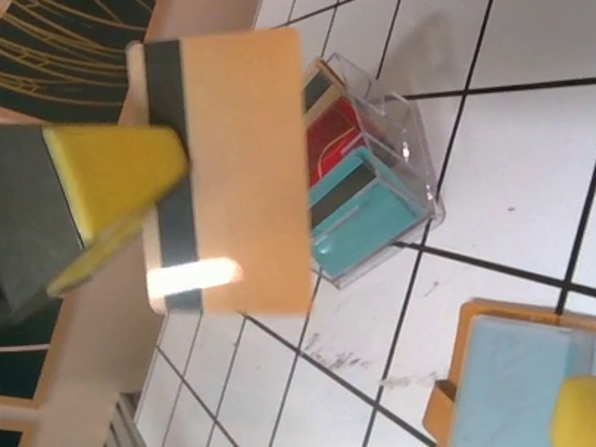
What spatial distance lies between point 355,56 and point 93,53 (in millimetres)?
384

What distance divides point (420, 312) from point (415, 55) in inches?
7.24

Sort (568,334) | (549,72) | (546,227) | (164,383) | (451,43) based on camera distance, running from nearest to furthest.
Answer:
(568,334) < (546,227) < (549,72) < (451,43) < (164,383)

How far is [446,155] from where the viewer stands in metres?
0.364

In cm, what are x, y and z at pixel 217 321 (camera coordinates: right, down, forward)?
(-8.2, 9.8, 58.4)

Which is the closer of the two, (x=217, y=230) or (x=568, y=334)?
(x=217, y=230)

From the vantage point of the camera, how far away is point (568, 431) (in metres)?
0.094

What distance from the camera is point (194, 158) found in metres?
0.173

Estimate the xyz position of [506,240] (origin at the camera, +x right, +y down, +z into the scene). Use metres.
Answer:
(0.108, 0.008, 0.311)

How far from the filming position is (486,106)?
13.60 inches

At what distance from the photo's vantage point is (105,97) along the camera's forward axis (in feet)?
2.358

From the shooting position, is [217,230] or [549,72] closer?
[217,230]

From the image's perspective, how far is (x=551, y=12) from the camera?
0.321 meters

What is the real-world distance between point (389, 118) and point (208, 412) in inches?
13.14

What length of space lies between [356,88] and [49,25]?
1.578 feet

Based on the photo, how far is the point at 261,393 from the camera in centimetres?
47.8

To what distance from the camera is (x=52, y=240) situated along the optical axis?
0.522 ft

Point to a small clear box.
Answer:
(371, 169)
